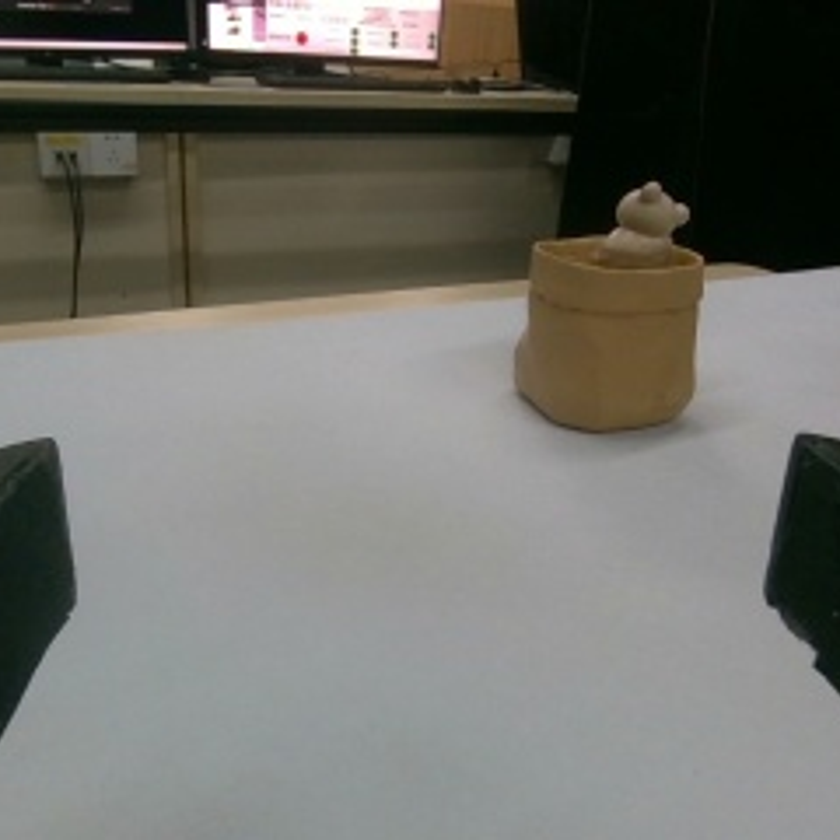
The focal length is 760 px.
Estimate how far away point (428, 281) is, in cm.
174.4
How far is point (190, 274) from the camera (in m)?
1.542
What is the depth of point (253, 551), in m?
0.263
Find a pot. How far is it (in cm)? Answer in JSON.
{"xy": [610, 330], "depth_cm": 33.0}
